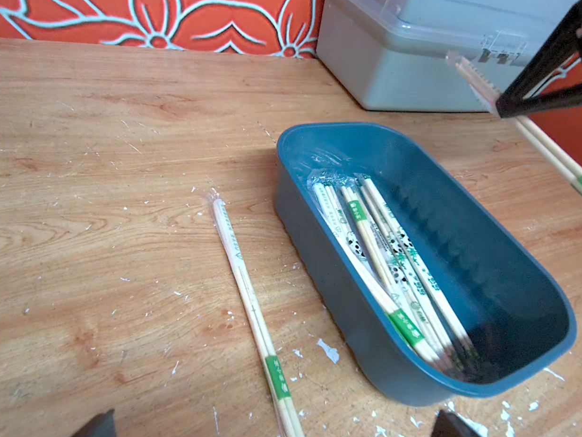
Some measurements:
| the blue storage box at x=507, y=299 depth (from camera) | 0.268 m |
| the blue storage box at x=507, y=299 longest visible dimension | 0.250 m |
